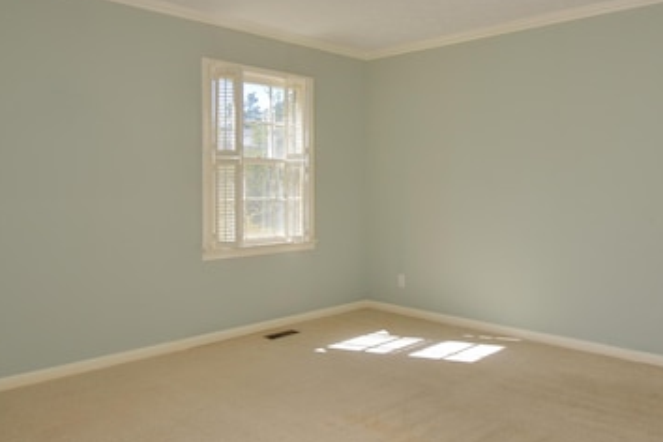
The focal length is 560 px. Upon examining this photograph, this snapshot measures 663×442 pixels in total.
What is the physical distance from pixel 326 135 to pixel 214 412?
2.93 m

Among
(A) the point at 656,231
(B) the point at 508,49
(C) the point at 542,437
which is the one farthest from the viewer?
(B) the point at 508,49

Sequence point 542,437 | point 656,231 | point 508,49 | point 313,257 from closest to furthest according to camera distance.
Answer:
point 542,437 < point 656,231 < point 508,49 < point 313,257

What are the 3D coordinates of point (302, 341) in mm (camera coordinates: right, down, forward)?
(-201, 959, 4627)

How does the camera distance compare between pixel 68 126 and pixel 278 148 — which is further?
pixel 278 148

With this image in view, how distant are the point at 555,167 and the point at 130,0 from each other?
338 cm

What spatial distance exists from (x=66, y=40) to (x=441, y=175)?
3079 mm

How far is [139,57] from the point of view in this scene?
427cm

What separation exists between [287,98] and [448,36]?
1.56 meters

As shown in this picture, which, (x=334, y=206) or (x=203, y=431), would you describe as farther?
(x=334, y=206)

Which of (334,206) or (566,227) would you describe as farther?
(334,206)

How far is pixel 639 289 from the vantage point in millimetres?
3754

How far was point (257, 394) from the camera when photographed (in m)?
3.54

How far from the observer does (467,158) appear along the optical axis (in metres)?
4.84

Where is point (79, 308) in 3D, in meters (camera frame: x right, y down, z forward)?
(-1.66, 0.57, 4.10)

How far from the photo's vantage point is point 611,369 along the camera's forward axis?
3.63 m

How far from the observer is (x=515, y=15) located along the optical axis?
4179 mm

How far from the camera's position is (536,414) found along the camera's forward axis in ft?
9.83

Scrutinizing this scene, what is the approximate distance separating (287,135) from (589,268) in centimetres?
284

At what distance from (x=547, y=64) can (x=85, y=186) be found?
3.51 m

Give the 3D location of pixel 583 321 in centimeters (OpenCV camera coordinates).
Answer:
(192, 76, 407)

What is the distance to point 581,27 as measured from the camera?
3.96 meters

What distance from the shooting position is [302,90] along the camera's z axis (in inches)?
206
